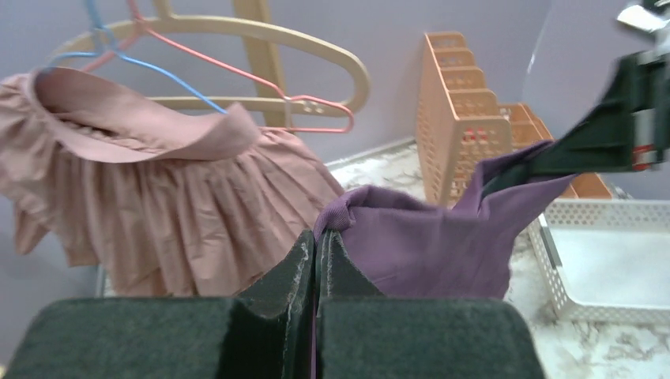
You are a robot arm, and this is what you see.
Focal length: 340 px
How far is the spot at pixel (502,324) from me, looking through this camera? Use millimetres. Format: JSON -> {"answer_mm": 32}
Find the depth of the spot at pixel (450,260). Use millimetres. Format: JSON -> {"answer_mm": 224}
Which one is closer to the lens, the spot at pixel (190,30) or the spot at pixel (525,287), in this image? Format: JSON -> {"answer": "spot at pixel (190,30)"}
which is deeper the spot at pixel (158,181) or the spot at pixel (200,73)
Format: JSON -> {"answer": "spot at pixel (200,73)"}
Please tell me the depth of the spot at pixel (522,43) as seen from the camera. Use millimetres. Format: JSON -> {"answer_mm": 868}
Tell me how far it is between the spot at pixel (158,181) and the spot at pixel (522,43). Use millimetres. Format: JSON -> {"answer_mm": 913}
How far is it from the spot at pixel (502,324) over to the spot at pixel (525,287)? Use millimetres. Format: JSON -> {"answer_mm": 684}
Distance from the spot at pixel (200,73) to the spot at pixel (450,260)? Use millimetres. Format: JSON -> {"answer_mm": 587}
